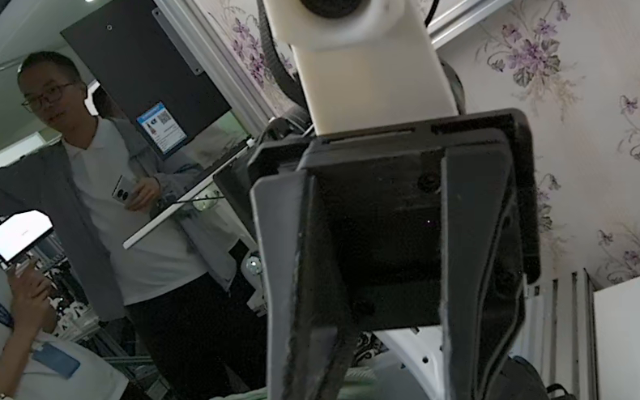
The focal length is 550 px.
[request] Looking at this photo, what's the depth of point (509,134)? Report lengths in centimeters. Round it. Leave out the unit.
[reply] 17
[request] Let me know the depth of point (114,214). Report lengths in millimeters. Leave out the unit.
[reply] 1587
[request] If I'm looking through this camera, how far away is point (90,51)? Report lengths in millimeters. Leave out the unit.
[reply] 877
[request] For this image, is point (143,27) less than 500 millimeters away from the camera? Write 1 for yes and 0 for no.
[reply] 0
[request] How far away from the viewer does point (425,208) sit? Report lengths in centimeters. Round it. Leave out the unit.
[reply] 18
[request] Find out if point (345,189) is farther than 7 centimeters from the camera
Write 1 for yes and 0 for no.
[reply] 1
